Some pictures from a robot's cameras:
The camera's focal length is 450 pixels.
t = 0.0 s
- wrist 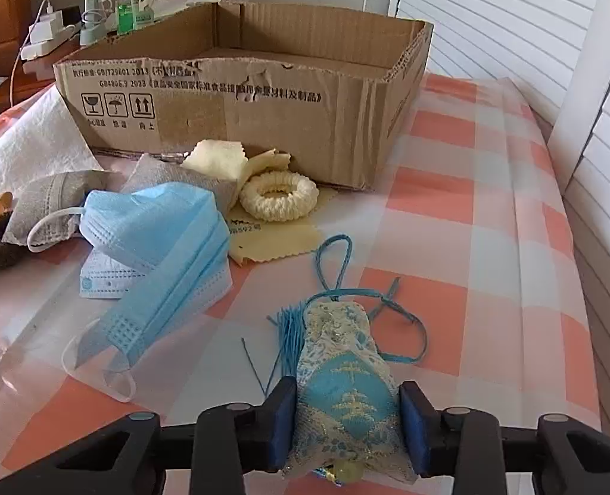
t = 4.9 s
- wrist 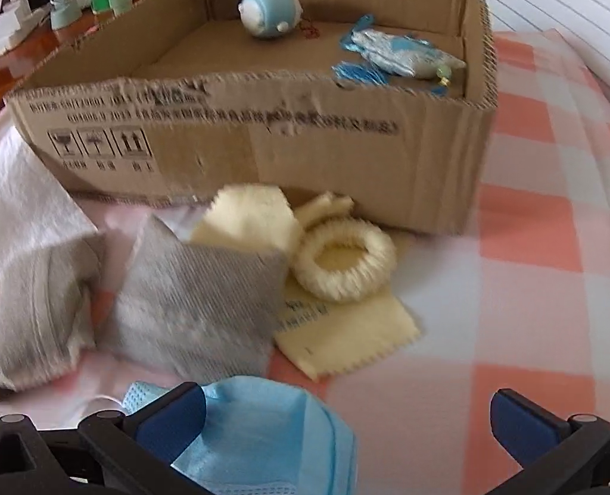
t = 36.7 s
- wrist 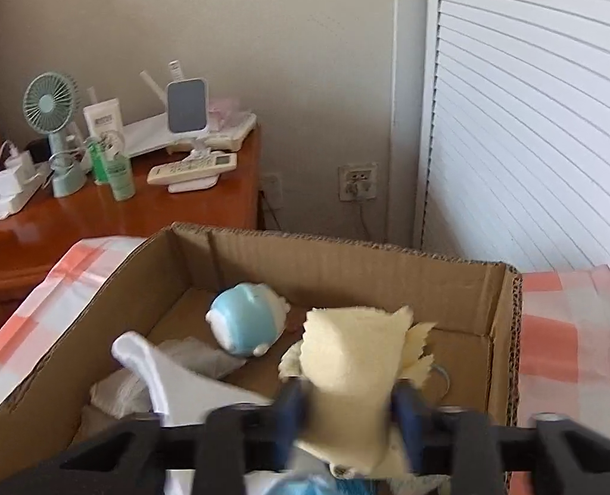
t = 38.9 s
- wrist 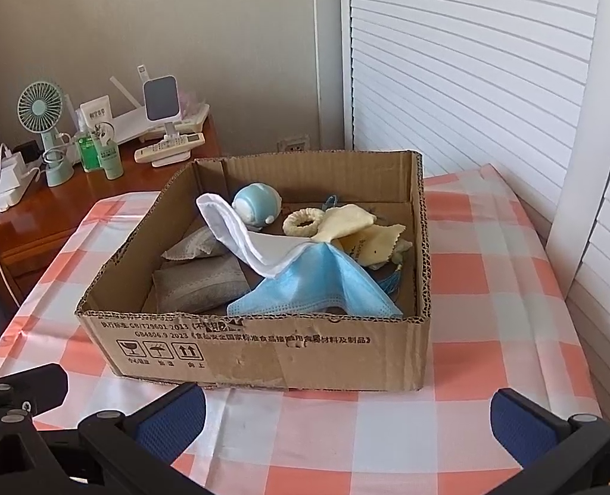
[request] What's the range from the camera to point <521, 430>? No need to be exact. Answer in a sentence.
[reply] The image puts point <521, 430> at a depth of 11 centimeters.
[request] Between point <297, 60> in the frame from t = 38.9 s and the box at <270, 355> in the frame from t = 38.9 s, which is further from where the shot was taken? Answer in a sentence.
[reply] Of the pair the box at <270, 355> in the frame from t = 38.9 s and point <297, 60> in the frame from t = 38.9 s, the one farther out is point <297, 60> in the frame from t = 38.9 s.
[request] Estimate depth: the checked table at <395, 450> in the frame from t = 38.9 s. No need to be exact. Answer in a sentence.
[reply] Looking through the camera, the checked table at <395, 450> in the frame from t = 38.9 s is about 26 centimeters away.
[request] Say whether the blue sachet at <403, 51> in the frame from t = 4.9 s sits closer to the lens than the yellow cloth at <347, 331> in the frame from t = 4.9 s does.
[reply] no
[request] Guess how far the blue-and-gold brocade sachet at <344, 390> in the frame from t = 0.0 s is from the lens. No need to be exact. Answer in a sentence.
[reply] The estimated depth of the blue-and-gold brocade sachet at <344, 390> in the frame from t = 0.0 s from the camera is 13 centimeters.
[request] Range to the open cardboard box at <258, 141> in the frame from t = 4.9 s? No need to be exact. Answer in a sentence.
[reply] Measured from the camera, the open cardboard box at <258, 141> in the frame from t = 4.9 s is 19 centimeters away.
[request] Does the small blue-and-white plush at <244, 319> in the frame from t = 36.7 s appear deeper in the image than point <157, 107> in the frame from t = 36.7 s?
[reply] no
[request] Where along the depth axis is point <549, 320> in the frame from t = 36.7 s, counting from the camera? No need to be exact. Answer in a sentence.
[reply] The estimated depth of point <549, 320> in the frame from t = 36.7 s from the camera is 29 centimeters.
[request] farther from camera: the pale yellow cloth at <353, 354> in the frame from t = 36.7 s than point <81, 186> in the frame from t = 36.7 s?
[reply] no
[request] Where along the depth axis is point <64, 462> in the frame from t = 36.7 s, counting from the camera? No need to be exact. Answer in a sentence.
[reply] The z-distance from the camera to point <64, 462> in the frame from t = 36.7 s is 7 centimeters.
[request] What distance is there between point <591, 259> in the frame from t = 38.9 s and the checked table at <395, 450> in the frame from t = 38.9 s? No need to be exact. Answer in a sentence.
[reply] The distance of point <591, 259> in the frame from t = 38.9 s from the checked table at <395, 450> in the frame from t = 38.9 s is about 27 centimeters.
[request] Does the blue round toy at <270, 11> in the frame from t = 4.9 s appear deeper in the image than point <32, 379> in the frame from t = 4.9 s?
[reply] yes
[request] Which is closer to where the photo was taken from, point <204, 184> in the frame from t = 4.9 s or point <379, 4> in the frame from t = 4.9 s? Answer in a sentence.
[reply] Of point <204, 184> in the frame from t = 4.9 s and point <379, 4> in the frame from t = 4.9 s, the shallower in depth is point <204, 184> in the frame from t = 4.9 s.
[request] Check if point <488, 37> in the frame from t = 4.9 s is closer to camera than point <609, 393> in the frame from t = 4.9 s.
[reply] no
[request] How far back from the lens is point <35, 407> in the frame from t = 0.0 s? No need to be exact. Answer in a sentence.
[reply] Point <35, 407> in the frame from t = 0.0 s is at a depth of 16 centimeters.
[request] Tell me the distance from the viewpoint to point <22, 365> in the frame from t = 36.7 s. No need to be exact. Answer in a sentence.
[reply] Point <22, 365> in the frame from t = 36.7 s is at a depth of 31 centimeters.
